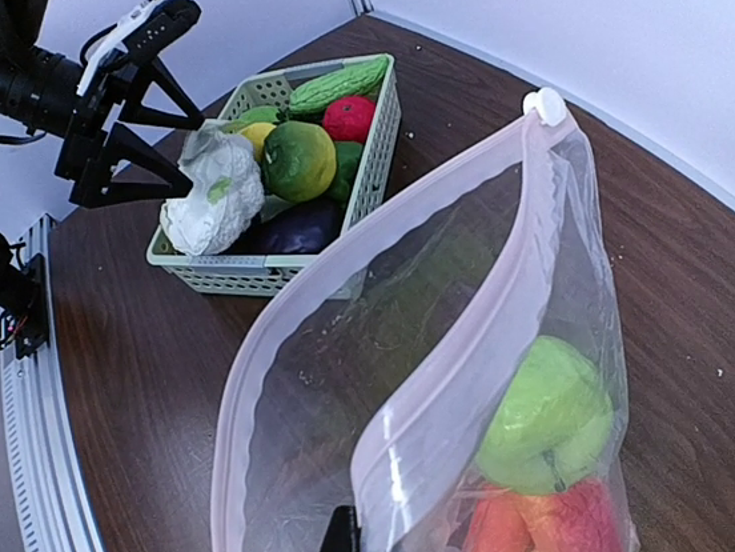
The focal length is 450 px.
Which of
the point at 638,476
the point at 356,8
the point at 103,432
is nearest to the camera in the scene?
the point at 638,476

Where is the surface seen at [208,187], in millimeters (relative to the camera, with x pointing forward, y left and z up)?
(343, 127, 71)

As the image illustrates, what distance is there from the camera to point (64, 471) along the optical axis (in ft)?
1.280

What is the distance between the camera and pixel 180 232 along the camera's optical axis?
0.359 meters

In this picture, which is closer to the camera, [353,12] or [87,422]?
[87,422]

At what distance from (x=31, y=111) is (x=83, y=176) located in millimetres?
70

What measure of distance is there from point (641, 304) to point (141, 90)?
45.7cm

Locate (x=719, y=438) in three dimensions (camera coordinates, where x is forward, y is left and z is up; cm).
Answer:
(25.7, -27.1, -12.2)

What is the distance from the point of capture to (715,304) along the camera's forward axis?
0.312 metres

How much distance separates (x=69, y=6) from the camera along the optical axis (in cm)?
50.1

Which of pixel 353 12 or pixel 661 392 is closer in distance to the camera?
pixel 661 392

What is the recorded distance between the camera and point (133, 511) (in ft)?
1.150

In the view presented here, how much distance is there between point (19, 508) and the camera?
375 mm

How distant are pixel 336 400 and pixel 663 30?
471 millimetres

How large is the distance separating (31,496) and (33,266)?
388 mm

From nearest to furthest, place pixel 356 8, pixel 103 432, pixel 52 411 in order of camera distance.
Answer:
pixel 103 432 → pixel 52 411 → pixel 356 8

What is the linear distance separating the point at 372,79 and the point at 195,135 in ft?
0.702

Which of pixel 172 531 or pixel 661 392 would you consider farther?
pixel 172 531

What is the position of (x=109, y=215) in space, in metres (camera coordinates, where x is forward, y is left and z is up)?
(0.614, 0.396, 0.095)

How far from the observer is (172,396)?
410mm

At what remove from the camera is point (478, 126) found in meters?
0.499

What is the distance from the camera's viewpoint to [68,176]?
263 millimetres

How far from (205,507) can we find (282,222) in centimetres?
26.1
